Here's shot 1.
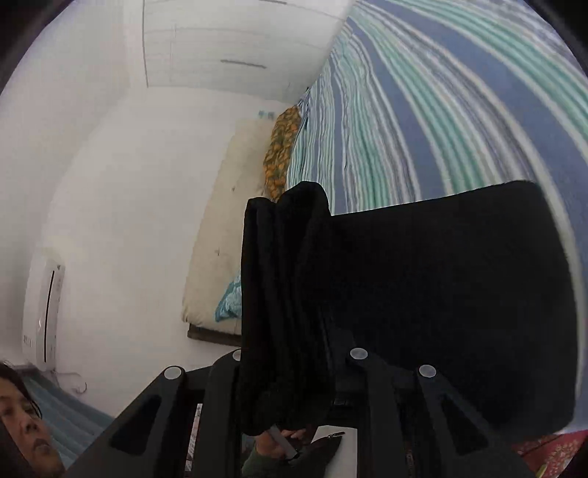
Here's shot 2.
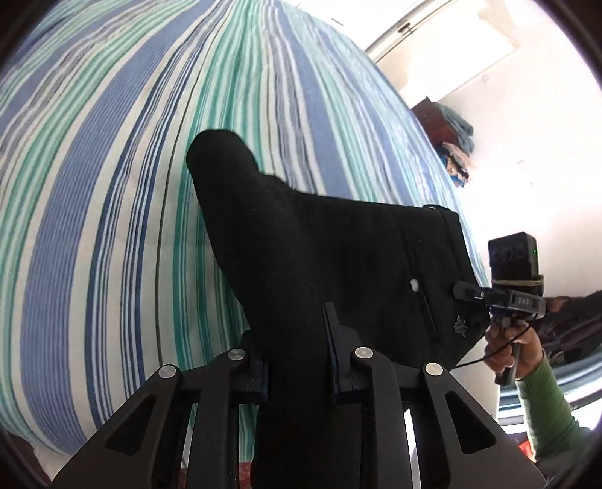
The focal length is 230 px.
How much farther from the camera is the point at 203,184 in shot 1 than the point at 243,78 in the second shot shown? 117 cm
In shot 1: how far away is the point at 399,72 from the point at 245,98 About 211 cm
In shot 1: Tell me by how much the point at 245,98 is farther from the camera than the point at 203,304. About 81 cm
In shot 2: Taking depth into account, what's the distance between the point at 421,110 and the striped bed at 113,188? About 230 cm
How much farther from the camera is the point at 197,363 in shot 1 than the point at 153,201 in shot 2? 95 cm
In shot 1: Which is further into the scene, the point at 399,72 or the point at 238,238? The point at 238,238
